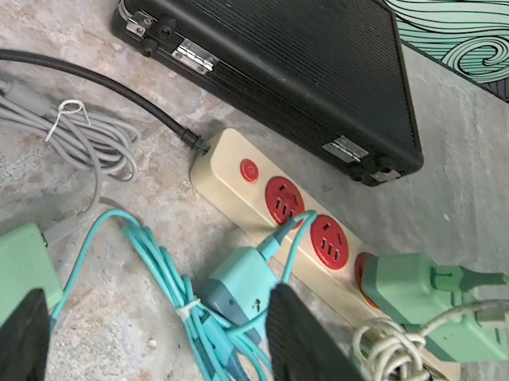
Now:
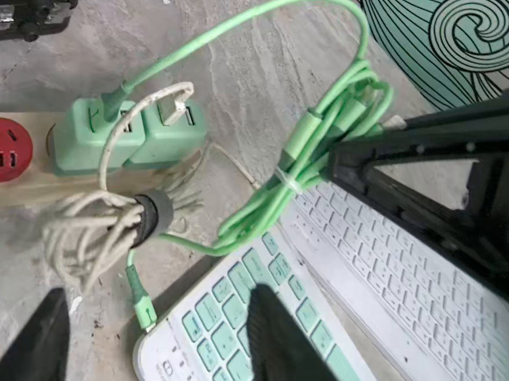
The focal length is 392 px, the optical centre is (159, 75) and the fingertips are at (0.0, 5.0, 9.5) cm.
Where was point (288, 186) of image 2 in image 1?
out of view
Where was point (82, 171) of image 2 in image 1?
[393, 311]
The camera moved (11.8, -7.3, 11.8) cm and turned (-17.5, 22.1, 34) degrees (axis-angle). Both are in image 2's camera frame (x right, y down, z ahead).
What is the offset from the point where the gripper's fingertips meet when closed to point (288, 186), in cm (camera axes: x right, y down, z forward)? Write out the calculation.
In image 1: out of view, so can't triangulate
Depth ~ 17.6 cm
Right of the camera ~ 5.8 cm
Down from the camera ~ 4.7 cm
From the fingertips = (right, down, depth) - fingertips = (5.8, 4.7, 17.6) - (0.0, 5.0, 9.5) = (5.8, -0.3, 8.1) cm
Between the fingers? no
